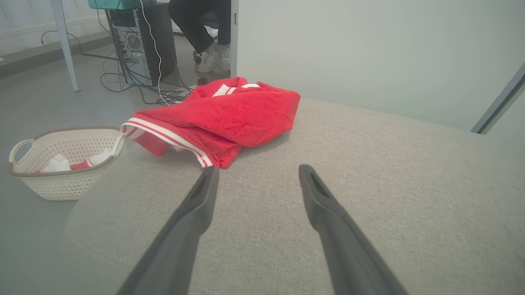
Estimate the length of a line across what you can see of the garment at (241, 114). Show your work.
Real span ≈ 24.3 cm
Endpoints: (151, 153), (295, 91)
Apparent span = √((295 − 151)² + (153 − 91)²) = 157 px
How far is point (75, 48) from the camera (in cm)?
191.9
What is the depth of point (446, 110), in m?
0.737
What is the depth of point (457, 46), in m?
0.611
